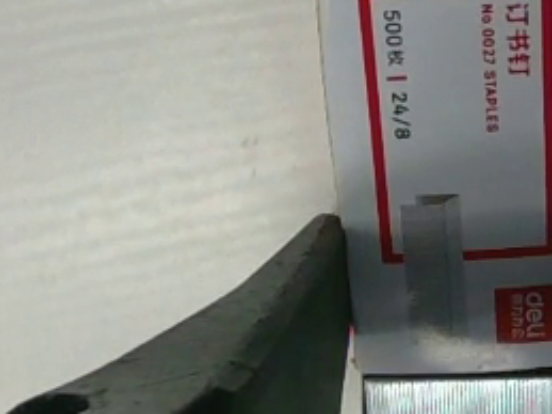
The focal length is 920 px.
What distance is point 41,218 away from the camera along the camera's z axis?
16.7 cm

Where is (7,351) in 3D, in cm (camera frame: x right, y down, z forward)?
(-4.5, 2.5, 17.7)

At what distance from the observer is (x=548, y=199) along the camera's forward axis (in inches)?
5.11

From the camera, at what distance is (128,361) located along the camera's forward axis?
3.69 inches

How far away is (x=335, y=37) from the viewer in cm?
12.6

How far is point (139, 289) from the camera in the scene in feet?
0.548

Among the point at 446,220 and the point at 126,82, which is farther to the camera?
the point at 126,82

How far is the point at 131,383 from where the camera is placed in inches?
3.40

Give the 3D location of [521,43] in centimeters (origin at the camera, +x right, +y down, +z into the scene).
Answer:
(3.3, -2.2, 12.1)

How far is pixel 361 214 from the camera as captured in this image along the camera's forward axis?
13.7 cm

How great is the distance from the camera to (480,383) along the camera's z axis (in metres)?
0.144

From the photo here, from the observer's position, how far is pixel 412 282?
0.457 ft

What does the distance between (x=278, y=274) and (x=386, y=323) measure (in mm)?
34

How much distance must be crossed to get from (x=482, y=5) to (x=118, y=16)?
61 millimetres

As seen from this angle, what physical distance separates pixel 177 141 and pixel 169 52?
0.048 feet

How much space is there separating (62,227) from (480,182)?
0.241ft

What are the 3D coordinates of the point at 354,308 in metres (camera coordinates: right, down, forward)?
(0.013, 0.015, 0.144)

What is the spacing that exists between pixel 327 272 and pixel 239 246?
0.037 meters
